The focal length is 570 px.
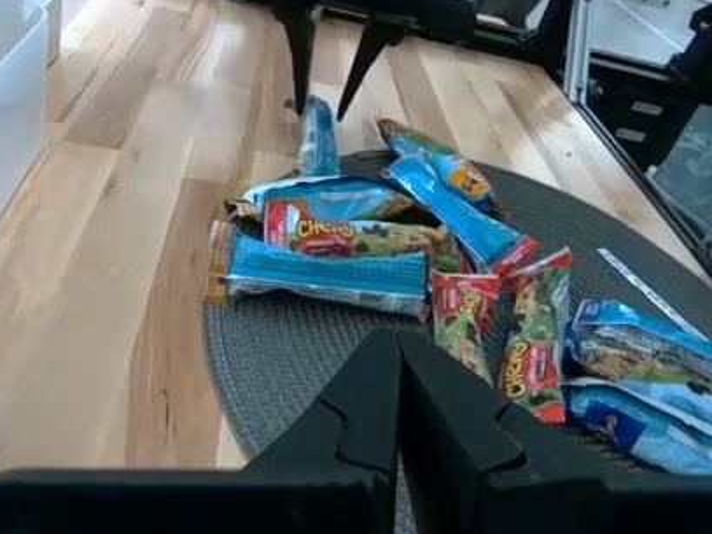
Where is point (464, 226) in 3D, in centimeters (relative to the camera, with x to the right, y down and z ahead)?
(7.0, -2.6, 36.9)

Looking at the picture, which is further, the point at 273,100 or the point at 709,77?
the point at 709,77

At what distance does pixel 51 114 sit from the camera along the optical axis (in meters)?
0.389

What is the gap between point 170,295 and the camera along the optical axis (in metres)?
0.291

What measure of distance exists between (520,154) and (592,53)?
1.179 feet

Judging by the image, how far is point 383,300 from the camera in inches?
11.94

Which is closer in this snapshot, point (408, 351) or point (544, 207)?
point (408, 351)

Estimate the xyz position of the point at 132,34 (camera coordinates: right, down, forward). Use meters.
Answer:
(-0.209, -0.217, 0.523)

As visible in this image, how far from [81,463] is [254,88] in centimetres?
36.6

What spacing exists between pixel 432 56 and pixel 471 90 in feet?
0.289

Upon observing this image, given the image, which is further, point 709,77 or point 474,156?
point 709,77

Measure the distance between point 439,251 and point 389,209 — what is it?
1.88 inches

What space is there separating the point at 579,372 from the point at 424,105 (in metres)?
0.337

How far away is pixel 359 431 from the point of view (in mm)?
65

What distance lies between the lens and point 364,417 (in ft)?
0.226

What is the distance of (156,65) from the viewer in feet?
1.590

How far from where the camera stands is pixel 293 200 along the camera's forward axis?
1.099 feet

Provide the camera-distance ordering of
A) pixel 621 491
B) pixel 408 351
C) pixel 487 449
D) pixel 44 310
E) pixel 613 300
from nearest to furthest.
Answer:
pixel 621 491, pixel 487 449, pixel 408 351, pixel 44 310, pixel 613 300

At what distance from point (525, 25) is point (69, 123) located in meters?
0.625

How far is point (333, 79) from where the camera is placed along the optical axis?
0.554 m

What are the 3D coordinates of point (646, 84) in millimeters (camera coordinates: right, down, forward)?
(409, -256, 792)

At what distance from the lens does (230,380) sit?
259mm

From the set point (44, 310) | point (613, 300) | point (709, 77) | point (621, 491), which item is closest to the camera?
point (621, 491)
